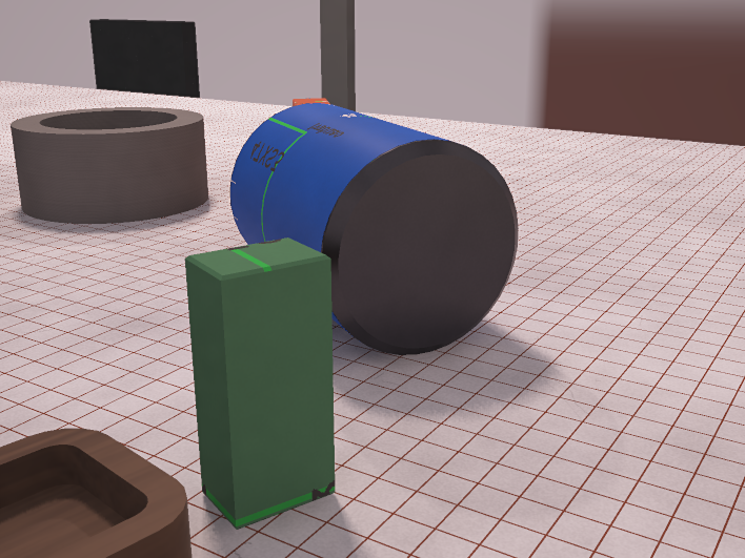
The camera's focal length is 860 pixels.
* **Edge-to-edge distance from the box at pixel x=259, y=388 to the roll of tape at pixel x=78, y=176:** 27.1 centimeters
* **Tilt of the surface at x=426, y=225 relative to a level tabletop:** 90 degrees
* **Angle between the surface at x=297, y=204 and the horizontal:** 70 degrees
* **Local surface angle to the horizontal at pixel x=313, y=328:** 90 degrees
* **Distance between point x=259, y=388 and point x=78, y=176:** 30.0 centimeters
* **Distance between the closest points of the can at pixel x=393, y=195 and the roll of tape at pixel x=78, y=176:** 11.8 centimeters
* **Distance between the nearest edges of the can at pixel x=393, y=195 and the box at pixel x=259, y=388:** 5.5 centimeters
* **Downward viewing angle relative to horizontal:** 19 degrees
